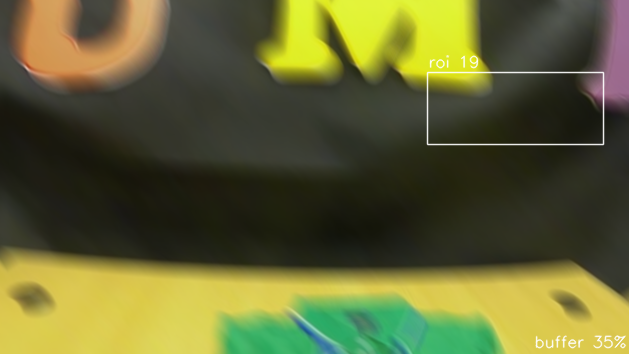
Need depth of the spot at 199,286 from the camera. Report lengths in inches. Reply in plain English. It's 19 inches away.
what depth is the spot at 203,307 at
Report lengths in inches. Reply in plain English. Close to 17 inches.
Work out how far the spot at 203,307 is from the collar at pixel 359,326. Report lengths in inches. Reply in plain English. 8 inches or so.
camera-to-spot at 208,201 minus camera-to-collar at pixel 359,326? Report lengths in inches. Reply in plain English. About 4 inches further away.
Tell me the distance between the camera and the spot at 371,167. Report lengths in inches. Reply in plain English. Estimated at 20 inches.
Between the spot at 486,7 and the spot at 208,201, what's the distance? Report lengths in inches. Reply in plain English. Around 22 inches, point to point.
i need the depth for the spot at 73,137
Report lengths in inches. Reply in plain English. Its depth is about 18 inches.
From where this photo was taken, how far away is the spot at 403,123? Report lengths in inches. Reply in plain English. Depth: 20 inches.
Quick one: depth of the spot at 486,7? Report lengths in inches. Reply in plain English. Roughly 19 inches from the viewpoint.
